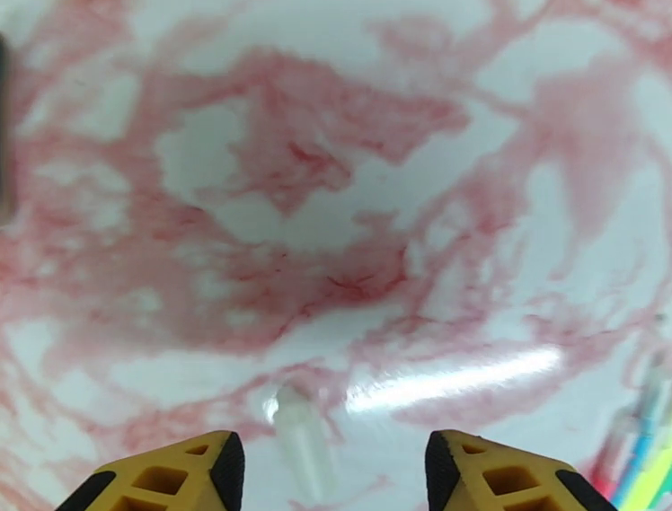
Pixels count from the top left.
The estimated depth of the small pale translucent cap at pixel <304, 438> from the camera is 12.3 centimetres.
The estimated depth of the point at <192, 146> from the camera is 9.9 centimetres.
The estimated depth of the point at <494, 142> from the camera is 10.1 centimetres.
